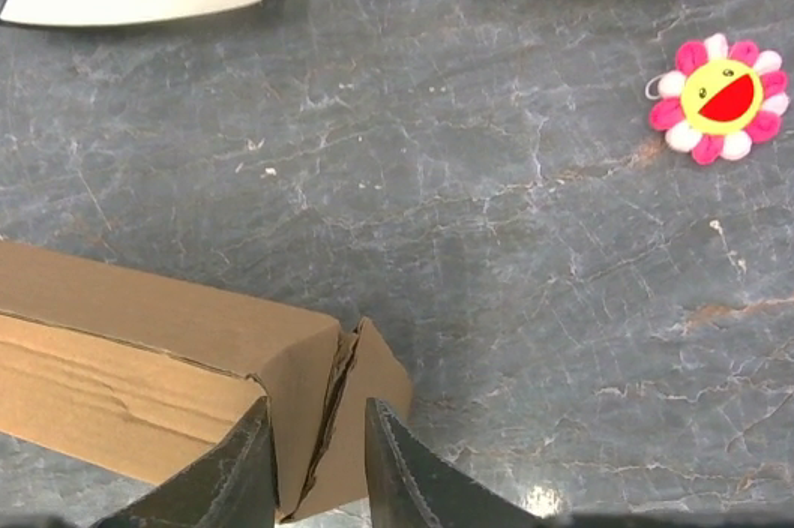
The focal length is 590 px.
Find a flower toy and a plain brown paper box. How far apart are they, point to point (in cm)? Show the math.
Flower toy: at (725, 101), depth ≈ 31.1 cm
Plain brown paper box: at (117, 368), depth ≈ 17.0 cm
Gap in the image plane ≈ 30.5 cm
Depth gap = 31.1 - 17.0 = 14.1 cm
Total distance = sqrt(gap in the image plane^2 + depth gap^2) = sqrt(30.5^2 + 14.1^2) = 33.6 cm
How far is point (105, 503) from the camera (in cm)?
37.3
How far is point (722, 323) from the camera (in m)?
0.309
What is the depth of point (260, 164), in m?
0.395
